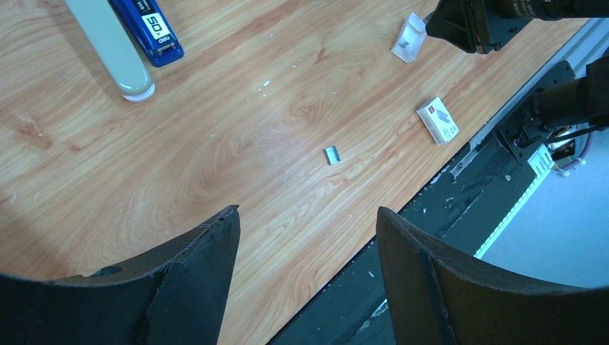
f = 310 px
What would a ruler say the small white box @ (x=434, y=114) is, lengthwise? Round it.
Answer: About 6 centimetres, I think.
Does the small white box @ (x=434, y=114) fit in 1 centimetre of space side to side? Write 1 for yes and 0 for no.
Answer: 0
